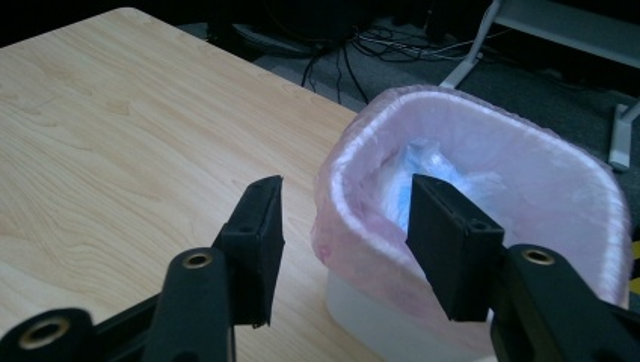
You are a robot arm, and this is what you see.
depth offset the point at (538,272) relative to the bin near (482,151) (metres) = -0.149
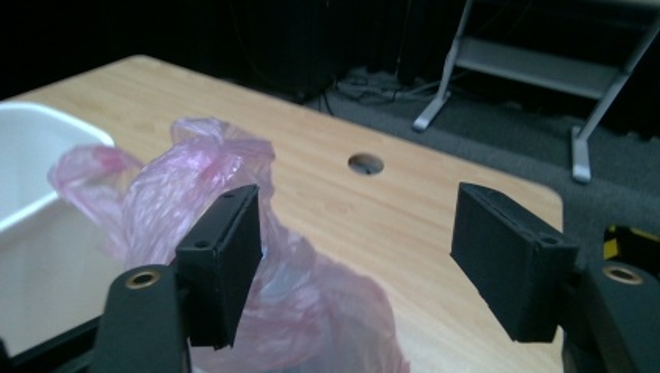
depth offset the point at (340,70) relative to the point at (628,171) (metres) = 0.459
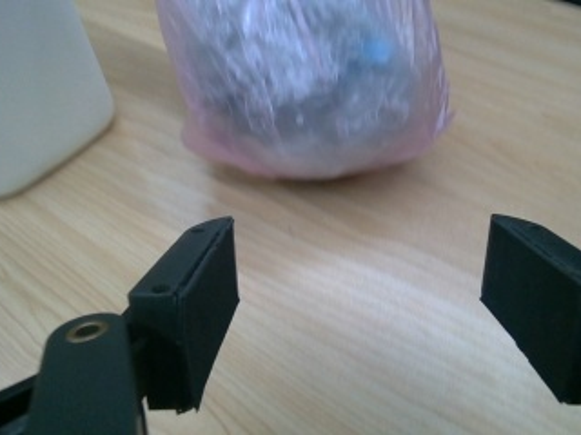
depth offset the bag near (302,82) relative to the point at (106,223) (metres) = -0.051
